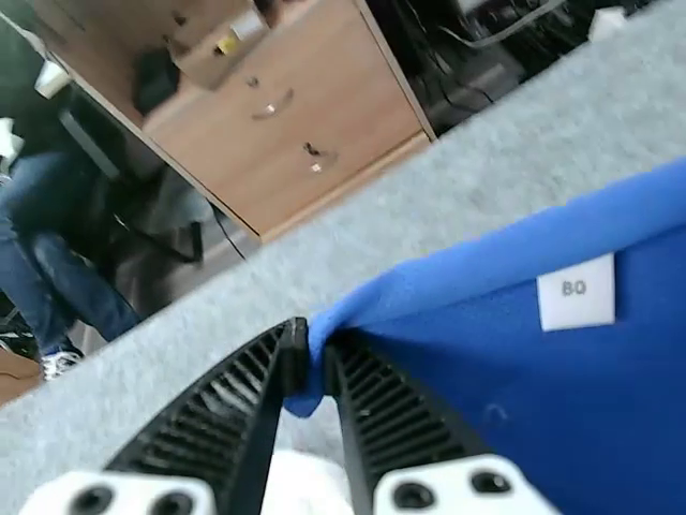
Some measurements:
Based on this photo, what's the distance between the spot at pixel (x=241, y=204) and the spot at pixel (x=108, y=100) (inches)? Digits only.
15.4
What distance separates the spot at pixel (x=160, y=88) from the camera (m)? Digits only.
1.159
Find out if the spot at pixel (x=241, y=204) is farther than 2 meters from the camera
Nope
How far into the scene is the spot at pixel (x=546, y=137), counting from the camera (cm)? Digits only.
32.9
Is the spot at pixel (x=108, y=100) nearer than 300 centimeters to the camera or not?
Yep
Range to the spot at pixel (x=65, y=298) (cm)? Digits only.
147.4
